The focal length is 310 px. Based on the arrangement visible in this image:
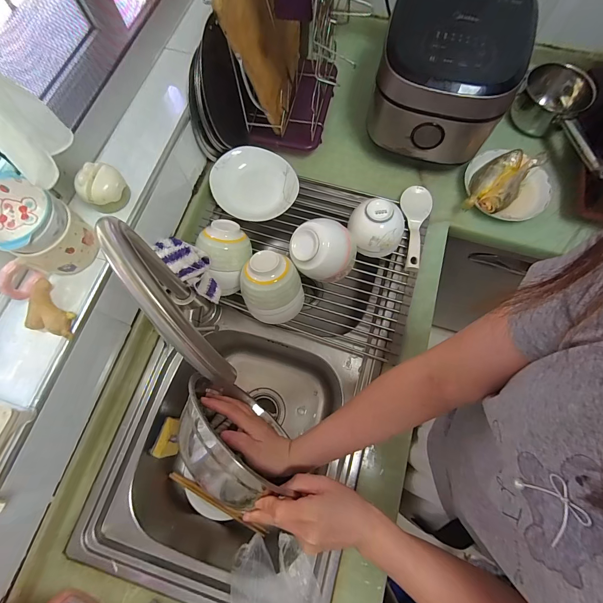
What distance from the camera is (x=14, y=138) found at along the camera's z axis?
0.300 meters

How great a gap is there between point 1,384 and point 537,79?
1194 millimetres

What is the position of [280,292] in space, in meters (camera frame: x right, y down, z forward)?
(-0.037, -0.016, 0.550)

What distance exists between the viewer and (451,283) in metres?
1.230

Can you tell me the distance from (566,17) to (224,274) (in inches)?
47.42

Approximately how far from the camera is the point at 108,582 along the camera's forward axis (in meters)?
0.498

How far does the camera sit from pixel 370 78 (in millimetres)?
809

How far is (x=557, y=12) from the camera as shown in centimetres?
86.8

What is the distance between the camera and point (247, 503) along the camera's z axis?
34.4 cm

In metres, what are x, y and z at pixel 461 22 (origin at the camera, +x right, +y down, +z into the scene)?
(0.283, -0.494, 0.556)

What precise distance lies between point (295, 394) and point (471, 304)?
36.33 inches

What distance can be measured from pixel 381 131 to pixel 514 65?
0.264 m

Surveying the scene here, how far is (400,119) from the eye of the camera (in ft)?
2.133

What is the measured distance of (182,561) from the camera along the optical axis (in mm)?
523

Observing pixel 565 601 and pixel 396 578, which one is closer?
pixel 565 601

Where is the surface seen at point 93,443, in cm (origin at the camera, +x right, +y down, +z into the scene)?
(-36.8, 25.2, 55.6)

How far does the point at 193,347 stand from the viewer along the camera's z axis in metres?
0.265

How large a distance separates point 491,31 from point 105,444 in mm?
1006

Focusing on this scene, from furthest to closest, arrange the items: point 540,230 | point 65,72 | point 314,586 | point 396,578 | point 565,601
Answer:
1. point 540,230
2. point 65,72
3. point 314,586
4. point 396,578
5. point 565,601

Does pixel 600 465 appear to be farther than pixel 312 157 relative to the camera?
No

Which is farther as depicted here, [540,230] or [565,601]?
[540,230]

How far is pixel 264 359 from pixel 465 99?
2.177 feet

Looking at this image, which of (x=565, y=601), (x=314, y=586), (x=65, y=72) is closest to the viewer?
(x=565, y=601)
